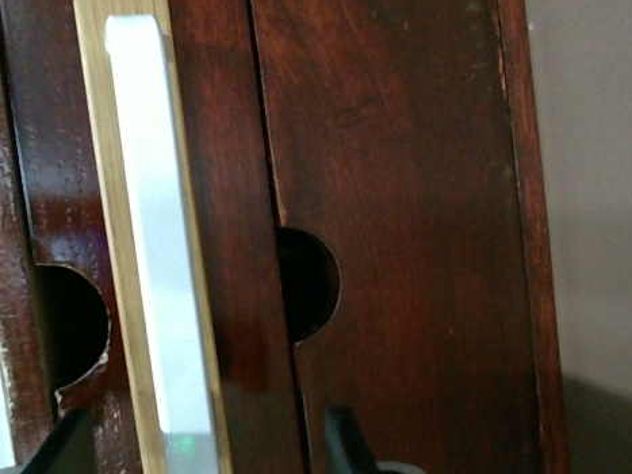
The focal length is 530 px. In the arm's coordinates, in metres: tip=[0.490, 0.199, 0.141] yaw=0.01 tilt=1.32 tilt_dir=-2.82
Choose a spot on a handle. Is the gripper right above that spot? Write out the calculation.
Handle: at (161, 240)
Where the gripper would land: (579, 320)
Offset right in the image: about -0.005 m
Offset up in the image: about 0.054 m
Image right, in the arm's axes = (cos(yaw), sin(yaw)) = (cos(0.01), sin(0.01)) = (1.000, 0.010)
Image up, in the arm's axes = (-sin(yaw), cos(yaw)) = (-0.010, 1.000)
Move = offset right * image right + offset up * image up = -0.005 * (1.000, 0.010) + 0.054 * (-0.010, 1.000) = (-0.006, 0.054) m
Target = tip + move = (0.490, 0.199) + (-0.006, 0.054) = (0.484, 0.253) m
Length of the move = sqrt((-0.006)^2 + 0.054^2) = 0.054 m
Lined up (within 0.02 m)? 0.054 >= 0.02, so no
